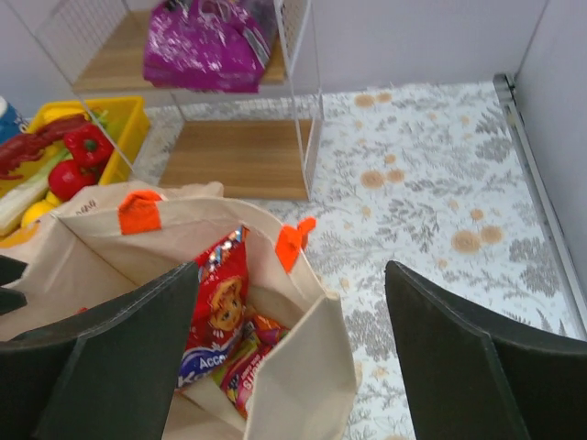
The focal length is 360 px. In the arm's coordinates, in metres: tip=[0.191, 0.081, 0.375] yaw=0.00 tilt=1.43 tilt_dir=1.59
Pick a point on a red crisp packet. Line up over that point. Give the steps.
Red crisp packet: pixel (218, 313)
Spot straight below the gripper: (325, 359)
Gap right in the picture ≈ -0.107 m
Gap up in the picture ≈ 0.052 m
Picture right, in the arm's axes = (cos(yaw), sin(yaw)) = (cos(0.00), sin(0.00)) = (1.000, 0.000)
Picture up, in the arm's axes = (-sin(yaw), cos(yaw)) = (0.000, 1.000)
Move = gap right · picture right + gap up · picture up = -0.107 · (1.000, 0.000) + 0.052 · (0.000, 1.000) = (-0.107, 0.052) m
Target = tip + move = (0.191, 0.081) + (-0.107, 0.052) = (0.084, 0.133) m
Length of the move = √((-0.107)² + 0.052²) = 0.119 m
Lined up to begin with (within 0.02 m)? 0.119 ≥ 0.02, so no
